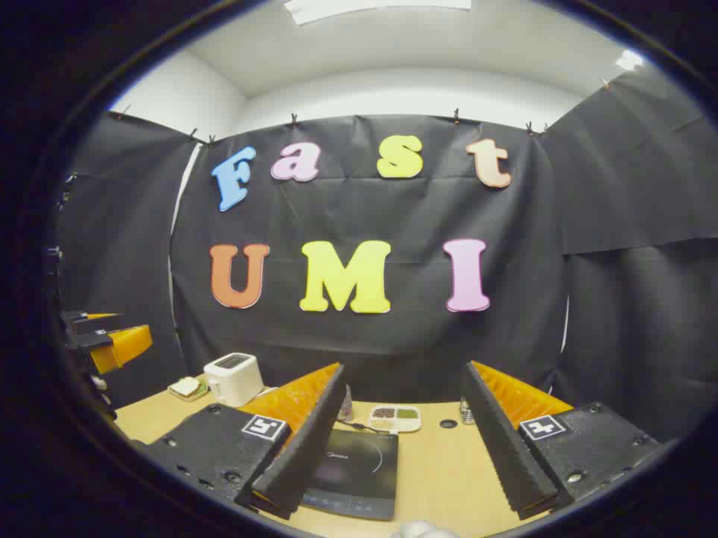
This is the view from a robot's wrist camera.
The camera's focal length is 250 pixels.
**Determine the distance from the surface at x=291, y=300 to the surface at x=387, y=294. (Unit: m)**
Estimated: 0.386 metres.

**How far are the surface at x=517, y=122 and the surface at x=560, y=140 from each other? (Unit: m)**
About 0.382 metres, straight-line.

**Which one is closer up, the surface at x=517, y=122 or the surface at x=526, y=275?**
The surface at x=526, y=275, it seems.

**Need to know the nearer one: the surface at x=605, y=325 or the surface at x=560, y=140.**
That's the surface at x=605, y=325.

